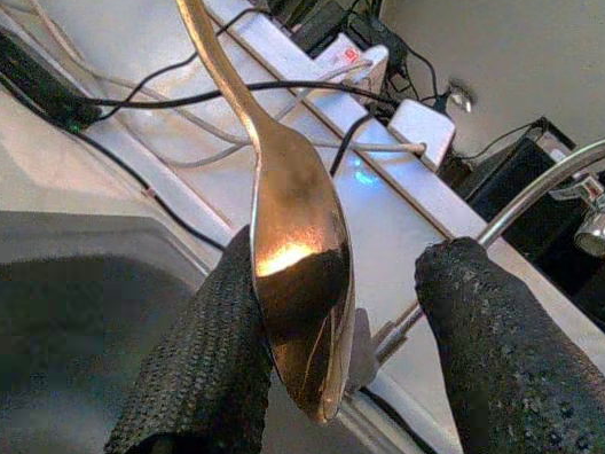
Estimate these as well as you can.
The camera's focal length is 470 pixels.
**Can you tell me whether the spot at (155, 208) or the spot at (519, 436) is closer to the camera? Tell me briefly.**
That's the spot at (519, 436).

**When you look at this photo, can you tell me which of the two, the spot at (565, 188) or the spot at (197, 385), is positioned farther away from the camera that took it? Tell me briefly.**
The spot at (565, 188) is further away.

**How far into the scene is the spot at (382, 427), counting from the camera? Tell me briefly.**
The depth is 19.5 inches.

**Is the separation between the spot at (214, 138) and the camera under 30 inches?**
Yes

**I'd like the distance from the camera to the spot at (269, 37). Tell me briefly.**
Looks like 20.4 inches.

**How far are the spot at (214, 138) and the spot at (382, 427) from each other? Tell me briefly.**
Looks like 14.6 inches.

